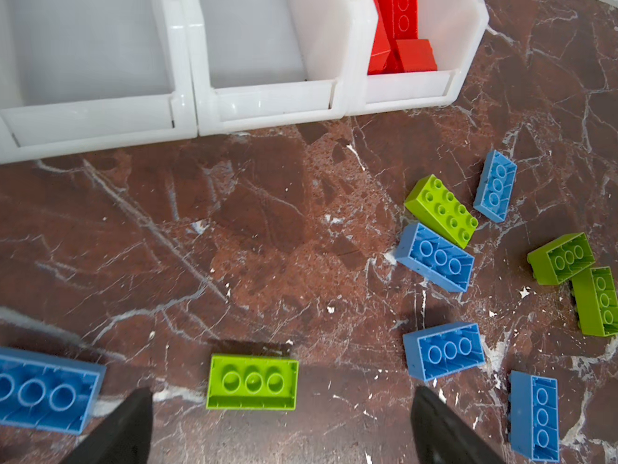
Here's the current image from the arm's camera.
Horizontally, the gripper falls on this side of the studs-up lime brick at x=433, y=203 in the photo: left
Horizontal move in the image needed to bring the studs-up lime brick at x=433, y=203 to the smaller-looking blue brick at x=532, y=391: right.
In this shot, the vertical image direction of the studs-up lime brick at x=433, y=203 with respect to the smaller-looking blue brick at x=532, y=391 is up.
